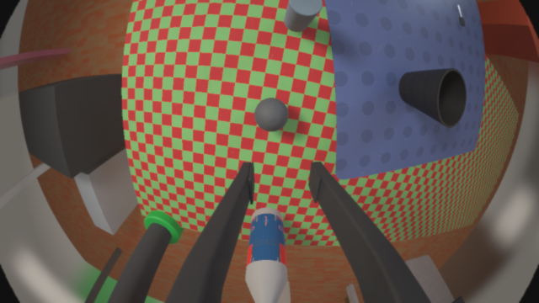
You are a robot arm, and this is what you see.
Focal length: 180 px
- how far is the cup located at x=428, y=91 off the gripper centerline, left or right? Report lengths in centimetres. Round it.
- Right by 18 centimetres.
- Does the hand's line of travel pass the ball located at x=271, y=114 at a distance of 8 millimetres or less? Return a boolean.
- False
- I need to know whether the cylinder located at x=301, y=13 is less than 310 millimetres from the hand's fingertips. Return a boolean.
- True
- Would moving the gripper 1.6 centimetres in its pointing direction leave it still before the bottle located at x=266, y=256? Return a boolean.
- True
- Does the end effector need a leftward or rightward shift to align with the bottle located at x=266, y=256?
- Left.
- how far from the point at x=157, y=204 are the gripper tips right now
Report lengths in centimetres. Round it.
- 32 centimetres.
